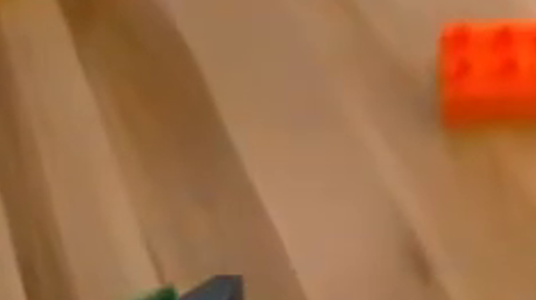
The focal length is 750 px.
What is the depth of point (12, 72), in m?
0.307
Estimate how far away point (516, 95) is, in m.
0.270
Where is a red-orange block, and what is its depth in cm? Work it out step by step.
Location: (523, 69)
Opposite edges: (525, 22), (530, 118)
Apparent size = sqrt((530 - 525)^2 + (118 - 22)^2) = 96 px
Actual size: about 3.6 cm
Depth = focal length * actual size / apparent size = 750 * 3.6 / 96 = 28.1 cm
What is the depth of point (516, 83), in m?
0.270
